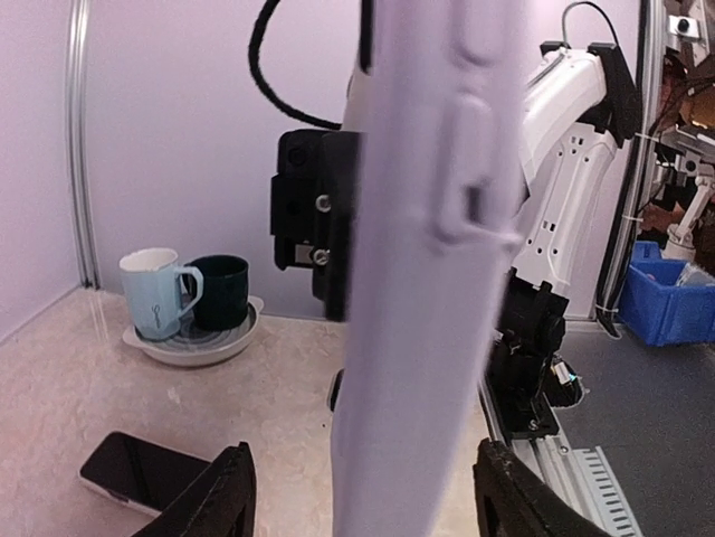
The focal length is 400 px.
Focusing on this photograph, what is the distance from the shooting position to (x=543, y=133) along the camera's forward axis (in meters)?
0.30

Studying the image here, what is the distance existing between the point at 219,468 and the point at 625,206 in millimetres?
717

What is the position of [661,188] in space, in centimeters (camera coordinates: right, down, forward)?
(53.6, -14.2, 54.5)

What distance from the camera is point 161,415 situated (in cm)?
37.9

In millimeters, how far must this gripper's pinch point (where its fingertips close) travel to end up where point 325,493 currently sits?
269

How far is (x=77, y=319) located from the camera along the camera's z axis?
0.53 meters

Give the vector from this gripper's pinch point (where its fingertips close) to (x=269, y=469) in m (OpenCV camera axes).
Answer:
(-0.085, 0.139, 0.242)

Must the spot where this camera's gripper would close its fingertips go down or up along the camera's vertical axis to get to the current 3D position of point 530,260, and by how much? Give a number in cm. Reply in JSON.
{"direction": "up", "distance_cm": 6.1}

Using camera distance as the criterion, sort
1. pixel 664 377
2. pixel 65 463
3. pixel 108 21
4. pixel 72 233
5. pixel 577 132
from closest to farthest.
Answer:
1. pixel 65 463
2. pixel 577 132
3. pixel 664 377
4. pixel 108 21
5. pixel 72 233

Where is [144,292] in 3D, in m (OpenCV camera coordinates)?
(-0.272, 0.030, 0.451)

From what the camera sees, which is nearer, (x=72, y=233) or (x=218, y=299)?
(x=218, y=299)

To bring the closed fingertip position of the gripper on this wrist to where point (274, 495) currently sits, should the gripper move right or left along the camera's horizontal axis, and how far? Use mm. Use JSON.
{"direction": "left", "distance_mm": 76}

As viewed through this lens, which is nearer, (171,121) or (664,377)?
(664,377)

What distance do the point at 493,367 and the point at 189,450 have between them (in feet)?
1.22

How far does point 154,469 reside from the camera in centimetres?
29.8

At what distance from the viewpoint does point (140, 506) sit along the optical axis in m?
0.26

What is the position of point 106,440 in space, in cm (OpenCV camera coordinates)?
(-25.3, 17.1, 31.5)

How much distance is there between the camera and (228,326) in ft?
1.78

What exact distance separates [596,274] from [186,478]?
0.71m

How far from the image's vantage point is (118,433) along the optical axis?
327 mm

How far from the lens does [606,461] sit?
0.34m

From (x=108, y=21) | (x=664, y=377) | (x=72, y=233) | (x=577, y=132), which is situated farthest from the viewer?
(x=72, y=233)

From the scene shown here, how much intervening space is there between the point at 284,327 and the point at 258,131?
311 millimetres

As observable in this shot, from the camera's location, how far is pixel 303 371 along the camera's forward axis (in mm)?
488

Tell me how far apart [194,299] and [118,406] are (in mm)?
178

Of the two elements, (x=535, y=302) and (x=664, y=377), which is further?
(x=664, y=377)

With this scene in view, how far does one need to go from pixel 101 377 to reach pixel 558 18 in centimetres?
84.0
